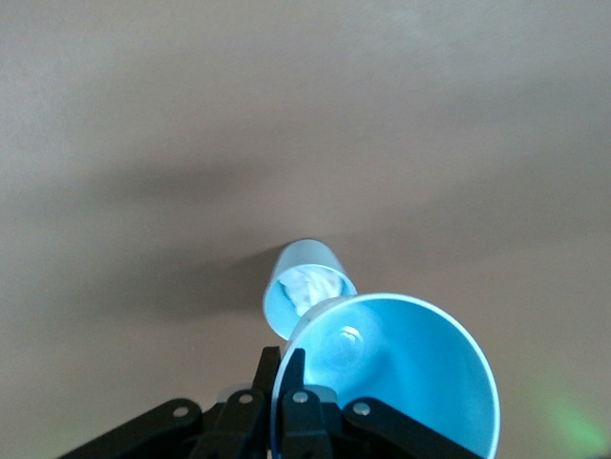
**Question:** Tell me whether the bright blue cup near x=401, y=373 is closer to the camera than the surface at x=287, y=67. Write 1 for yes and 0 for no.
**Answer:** 1

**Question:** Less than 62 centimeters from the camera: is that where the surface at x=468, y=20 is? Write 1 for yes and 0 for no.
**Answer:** 1

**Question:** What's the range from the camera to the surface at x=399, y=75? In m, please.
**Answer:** 0.320 meters

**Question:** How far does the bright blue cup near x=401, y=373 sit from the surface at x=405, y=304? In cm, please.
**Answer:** 3.9 centimeters

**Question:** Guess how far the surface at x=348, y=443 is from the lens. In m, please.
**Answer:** 0.106 meters

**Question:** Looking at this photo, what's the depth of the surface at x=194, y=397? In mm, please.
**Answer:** 420 millimeters

